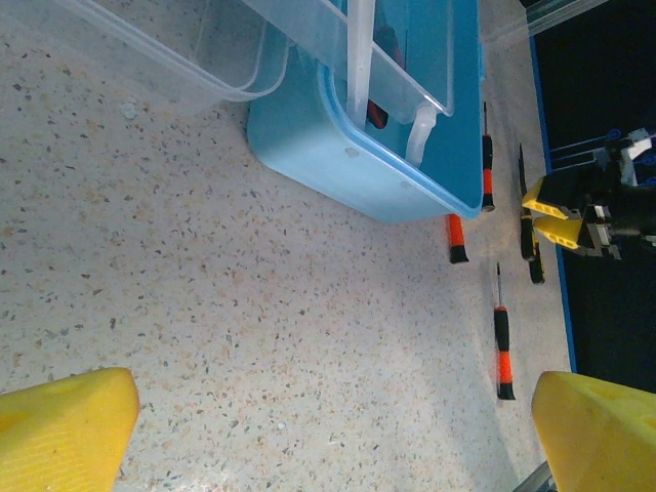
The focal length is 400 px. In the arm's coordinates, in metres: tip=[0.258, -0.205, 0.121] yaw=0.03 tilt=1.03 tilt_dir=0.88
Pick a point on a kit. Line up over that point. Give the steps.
Kit: at (349, 165)
Where the gripper would land: (141, 366)
Error right in the image ≈ 0.075 m
Error up in the image ≈ 0.100 m
Image right, in the arm's axes = (cos(yaw), sin(yaw)) = (cos(0.03), sin(0.03)) = (1.000, 0.030)
Image up, in the arm's axes = (-sin(yaw), cos(yaw)) = (-0.030, 1.000)
Move = error right × image right + error up × image up = 0.075 × (1.000, 0.030) + 0.100 × (-0.030, 1.000) = (0.072, 0.102) m
Target = tip + move = (0.258, -0.205) + (0.072, 0.102) = (0.330, -0.103) m
Length of the move = √(0.072² + 0.102²) = 0.125 m
Lined up already (within 0.02 m)? 0.125 ≥ 0.02, so no
